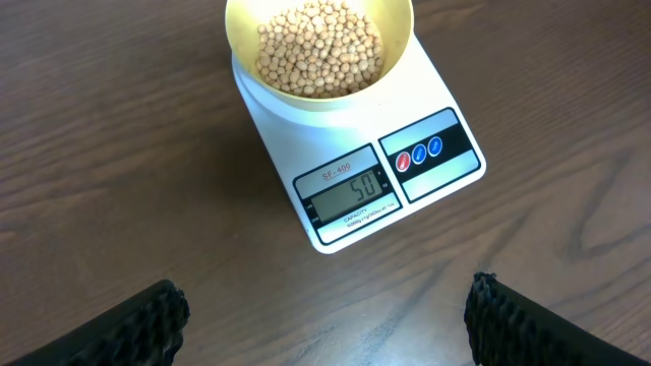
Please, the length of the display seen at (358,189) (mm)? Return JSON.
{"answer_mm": 51}

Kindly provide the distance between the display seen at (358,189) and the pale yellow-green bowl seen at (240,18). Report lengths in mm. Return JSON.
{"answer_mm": 142}

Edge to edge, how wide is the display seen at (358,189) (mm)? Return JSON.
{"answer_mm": 20}

